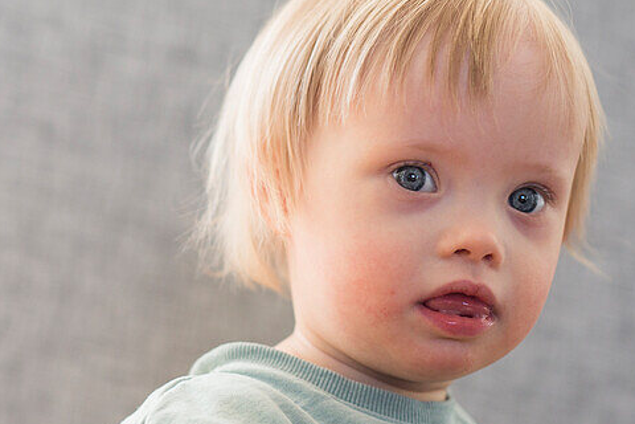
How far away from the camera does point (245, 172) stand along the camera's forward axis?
57cm

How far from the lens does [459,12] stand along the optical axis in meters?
0.53

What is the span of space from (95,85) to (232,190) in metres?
0.15

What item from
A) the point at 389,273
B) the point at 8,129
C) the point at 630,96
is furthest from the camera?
the point at 630,96

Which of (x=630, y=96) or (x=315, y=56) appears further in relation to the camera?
(x=630, y=96)

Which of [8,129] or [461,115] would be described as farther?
[8,129]

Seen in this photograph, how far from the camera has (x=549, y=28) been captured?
21.6 inches

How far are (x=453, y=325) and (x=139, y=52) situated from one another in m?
0.31

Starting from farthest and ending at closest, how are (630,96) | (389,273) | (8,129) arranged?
1. (630,96)
2. (8,129)
3. (389,273)

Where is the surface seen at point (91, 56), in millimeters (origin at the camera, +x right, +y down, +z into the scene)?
(-144, -100, 706)

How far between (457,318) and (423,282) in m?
0.02

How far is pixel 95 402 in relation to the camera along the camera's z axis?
27.5 inches

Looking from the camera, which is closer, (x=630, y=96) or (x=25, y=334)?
(x=25, y=334)

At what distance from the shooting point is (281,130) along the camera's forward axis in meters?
0.55

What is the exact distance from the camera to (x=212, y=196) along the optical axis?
0.69m

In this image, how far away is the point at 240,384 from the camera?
50 cm

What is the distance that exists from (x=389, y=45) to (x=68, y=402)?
1.06 ft

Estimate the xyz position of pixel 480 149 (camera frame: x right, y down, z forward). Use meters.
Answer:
(0.07, -0.03, 0.51)

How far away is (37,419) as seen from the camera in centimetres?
69

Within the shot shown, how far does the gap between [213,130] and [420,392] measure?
0.81 feet

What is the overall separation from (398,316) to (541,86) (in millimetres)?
124

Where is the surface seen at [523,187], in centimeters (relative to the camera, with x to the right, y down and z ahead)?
(9, -1, 54)

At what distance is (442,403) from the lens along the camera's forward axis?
0.58 meters
